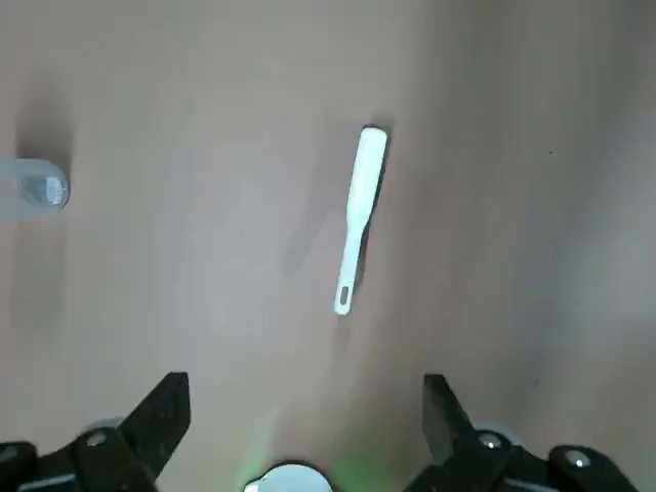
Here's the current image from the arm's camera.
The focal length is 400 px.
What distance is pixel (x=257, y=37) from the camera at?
around 23.4 in
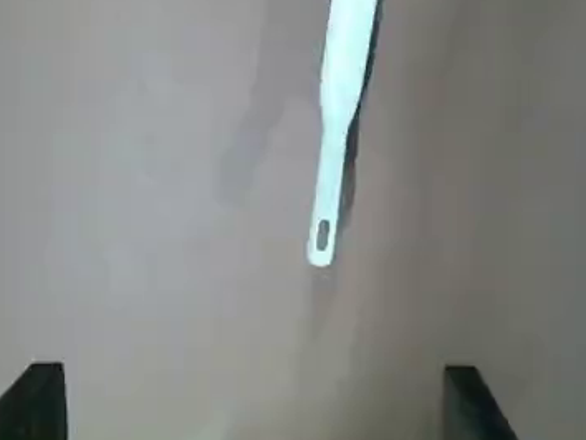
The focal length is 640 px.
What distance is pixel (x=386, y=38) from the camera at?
around 23.7 in
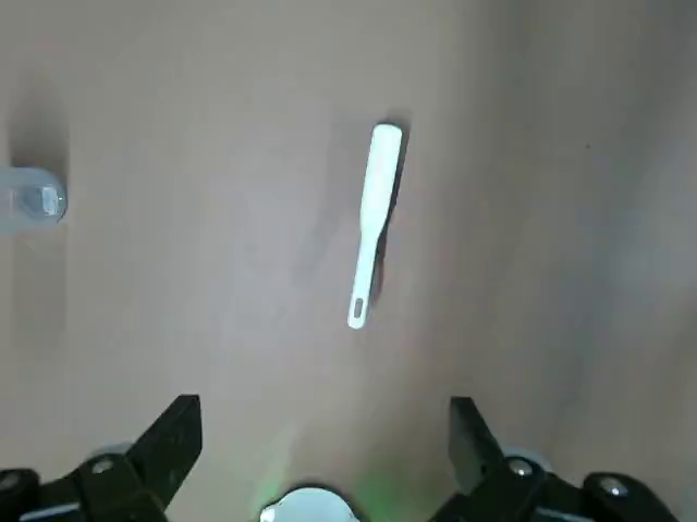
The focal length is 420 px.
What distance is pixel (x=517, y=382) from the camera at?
around 26.5 in
